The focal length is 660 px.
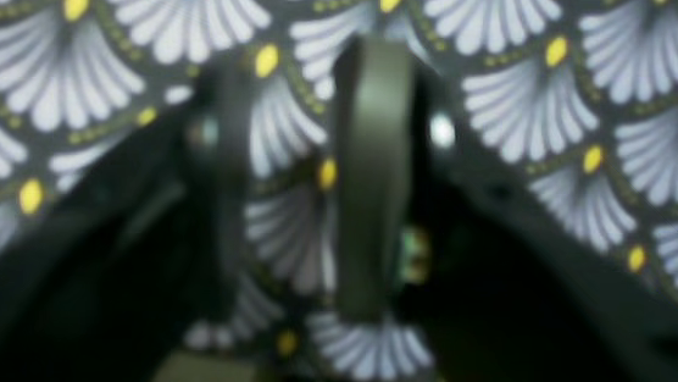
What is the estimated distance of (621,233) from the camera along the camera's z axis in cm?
16.3

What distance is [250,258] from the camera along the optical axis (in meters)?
0.147

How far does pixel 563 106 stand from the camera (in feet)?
0.497

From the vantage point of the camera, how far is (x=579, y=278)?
0.232ft

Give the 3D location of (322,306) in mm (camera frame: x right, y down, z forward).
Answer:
(-4, 26, 153)

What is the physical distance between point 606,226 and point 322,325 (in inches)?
2.80

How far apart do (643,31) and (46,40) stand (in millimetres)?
128

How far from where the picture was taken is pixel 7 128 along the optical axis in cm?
12.9

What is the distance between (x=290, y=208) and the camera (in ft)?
0.478

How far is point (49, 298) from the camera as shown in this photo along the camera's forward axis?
0.067 m

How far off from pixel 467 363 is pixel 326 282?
6.3 centimetres

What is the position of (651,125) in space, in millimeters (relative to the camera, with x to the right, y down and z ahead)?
(72, -16, 156)

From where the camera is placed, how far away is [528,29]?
14.5cm

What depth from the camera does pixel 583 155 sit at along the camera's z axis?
0.156 meters

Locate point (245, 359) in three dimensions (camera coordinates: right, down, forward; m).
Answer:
(-0.021, 0.038, 0.154)
